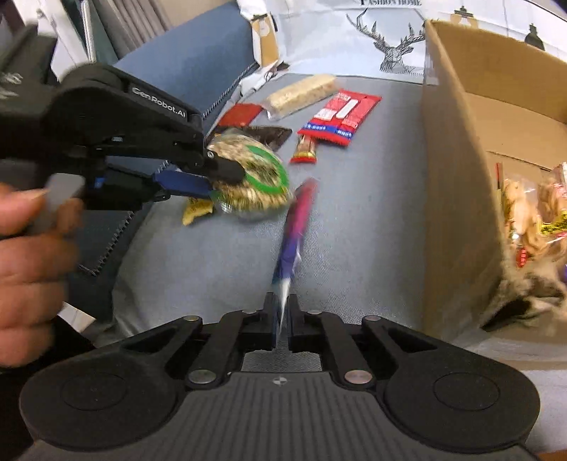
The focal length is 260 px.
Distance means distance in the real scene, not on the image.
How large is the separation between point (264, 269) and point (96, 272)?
7.05 inches

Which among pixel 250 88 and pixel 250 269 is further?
pixel 250 88

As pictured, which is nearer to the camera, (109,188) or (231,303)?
(109,188)

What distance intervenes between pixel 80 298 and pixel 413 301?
0.311 metres

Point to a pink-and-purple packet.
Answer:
(296, 230)

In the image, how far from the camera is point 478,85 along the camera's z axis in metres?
0.246

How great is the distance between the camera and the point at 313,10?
16.05 inches

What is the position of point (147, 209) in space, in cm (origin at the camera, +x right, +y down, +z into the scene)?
(-16.3, -3.5, 29.3)

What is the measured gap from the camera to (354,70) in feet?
1.287

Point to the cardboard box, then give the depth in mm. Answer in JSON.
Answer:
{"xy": [456, 184], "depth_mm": 127}

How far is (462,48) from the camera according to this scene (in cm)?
21.3

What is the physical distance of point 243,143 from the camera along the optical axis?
210mm

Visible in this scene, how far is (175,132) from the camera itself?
11.9cm

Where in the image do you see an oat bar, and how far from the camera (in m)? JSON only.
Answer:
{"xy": [301, 94], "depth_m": 0.341}

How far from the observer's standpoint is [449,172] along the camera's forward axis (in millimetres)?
145

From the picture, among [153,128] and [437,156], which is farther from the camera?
[437,156]

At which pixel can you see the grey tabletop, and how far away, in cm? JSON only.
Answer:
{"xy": [354, 230], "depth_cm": 23.4}

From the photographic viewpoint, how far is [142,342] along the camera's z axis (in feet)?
0.234

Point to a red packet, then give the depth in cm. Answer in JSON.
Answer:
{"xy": [338, 115], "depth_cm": 30.2}

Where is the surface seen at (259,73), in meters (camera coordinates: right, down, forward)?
(-0.042, -0.322, 0.448)

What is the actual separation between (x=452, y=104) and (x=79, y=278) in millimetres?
347

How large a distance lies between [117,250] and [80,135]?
0.193 meters
